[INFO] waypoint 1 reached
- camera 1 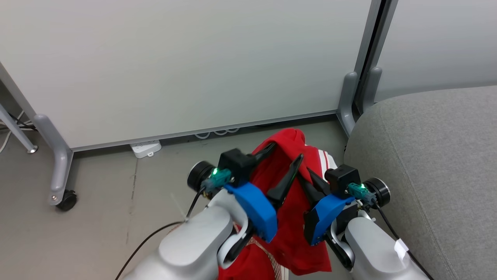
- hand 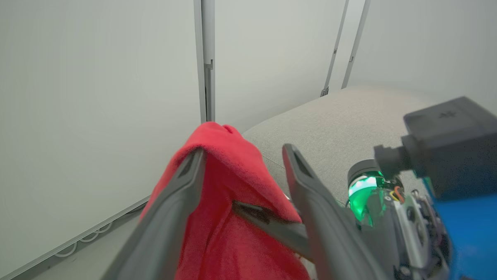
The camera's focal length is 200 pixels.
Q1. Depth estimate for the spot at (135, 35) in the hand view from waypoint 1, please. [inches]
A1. 19.4

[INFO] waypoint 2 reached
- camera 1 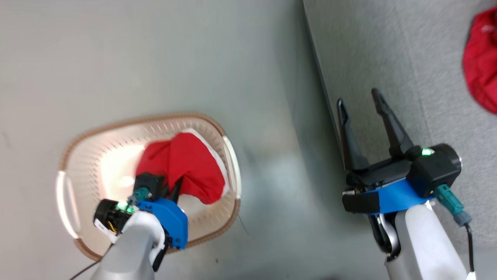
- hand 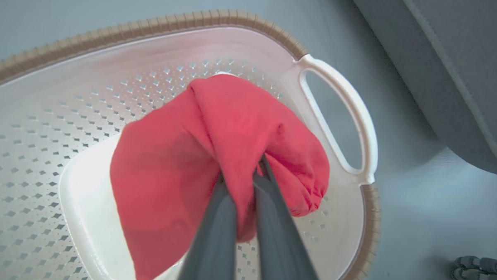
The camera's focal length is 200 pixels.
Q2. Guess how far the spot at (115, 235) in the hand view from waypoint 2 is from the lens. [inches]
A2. 9.3

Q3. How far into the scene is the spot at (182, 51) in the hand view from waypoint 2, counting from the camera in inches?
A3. 6.8

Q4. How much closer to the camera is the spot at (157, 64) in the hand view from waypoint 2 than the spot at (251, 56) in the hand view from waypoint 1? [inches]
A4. 25.6

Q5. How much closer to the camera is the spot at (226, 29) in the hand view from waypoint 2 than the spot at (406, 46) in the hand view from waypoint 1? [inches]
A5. 35.5

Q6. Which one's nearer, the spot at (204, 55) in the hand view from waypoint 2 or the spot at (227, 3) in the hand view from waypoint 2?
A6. spot at (204, 55) in the hand view from waypoint 2

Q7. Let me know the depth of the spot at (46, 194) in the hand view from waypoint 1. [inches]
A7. 18.7

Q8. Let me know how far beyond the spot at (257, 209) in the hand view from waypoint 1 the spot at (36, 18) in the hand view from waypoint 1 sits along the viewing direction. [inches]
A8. 9.1

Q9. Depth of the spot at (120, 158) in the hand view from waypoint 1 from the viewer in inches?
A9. 23.0

